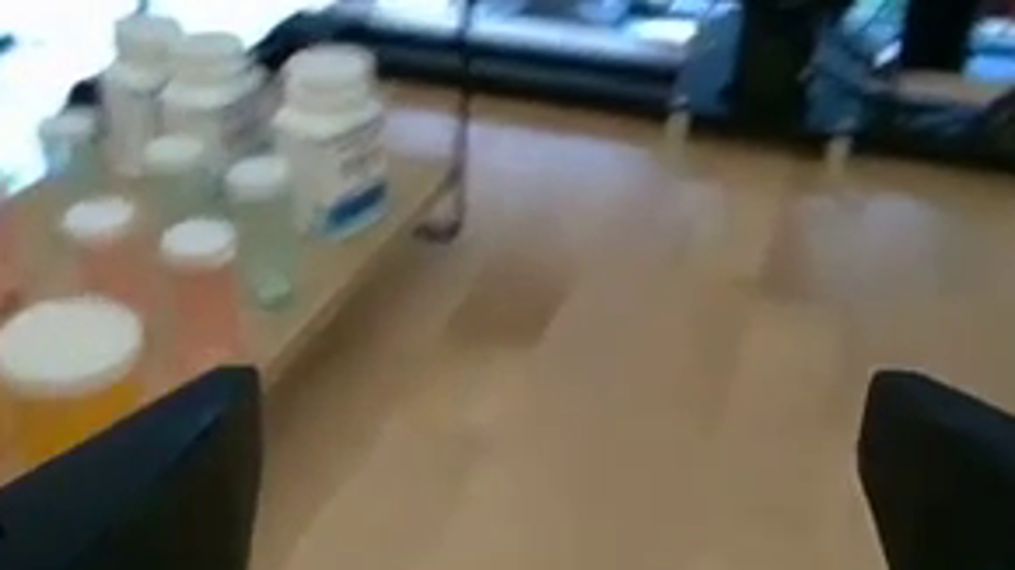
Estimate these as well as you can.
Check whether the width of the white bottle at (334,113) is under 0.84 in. No
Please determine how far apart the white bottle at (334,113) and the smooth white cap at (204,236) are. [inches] 5.0 in
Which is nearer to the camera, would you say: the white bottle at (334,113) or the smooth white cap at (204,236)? The smooth white cap
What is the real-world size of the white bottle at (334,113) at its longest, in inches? 3.6 in
